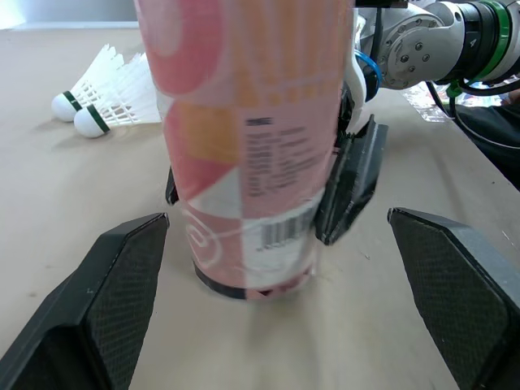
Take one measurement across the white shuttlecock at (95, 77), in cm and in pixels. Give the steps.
Actual size ≈ 8.5 cm
Opposite edges: (58, 117), (118, 54)
Size in the image = √((118 - 58)² + (117 - 54)²) = 87 px
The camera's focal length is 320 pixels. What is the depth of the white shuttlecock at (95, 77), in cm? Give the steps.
Depth = focal length × actual size / size in the image = 320 × 8.5 / 87 = 31.3 cm
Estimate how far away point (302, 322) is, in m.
0.134
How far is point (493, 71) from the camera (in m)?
0.270
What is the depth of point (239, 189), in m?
0.103
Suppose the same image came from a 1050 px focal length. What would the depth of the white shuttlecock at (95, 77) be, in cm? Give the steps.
Depth = focal length × actual size / size in the image = 1050 × 8.5 / 87 = 102.6 cm
